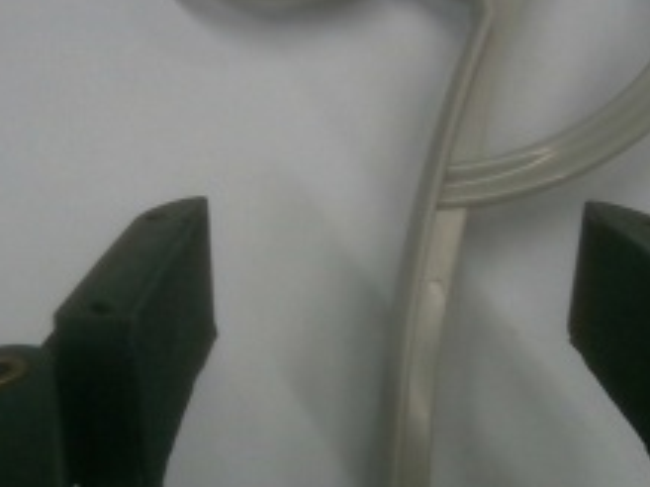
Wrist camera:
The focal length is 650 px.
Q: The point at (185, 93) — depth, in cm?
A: 14.6 cm
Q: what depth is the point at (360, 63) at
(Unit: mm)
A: 149 mm
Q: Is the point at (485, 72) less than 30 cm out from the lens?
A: yes
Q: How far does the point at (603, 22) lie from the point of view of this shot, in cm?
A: 15.3 cm
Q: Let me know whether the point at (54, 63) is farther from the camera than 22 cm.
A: no
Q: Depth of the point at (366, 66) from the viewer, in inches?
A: 5.9 in
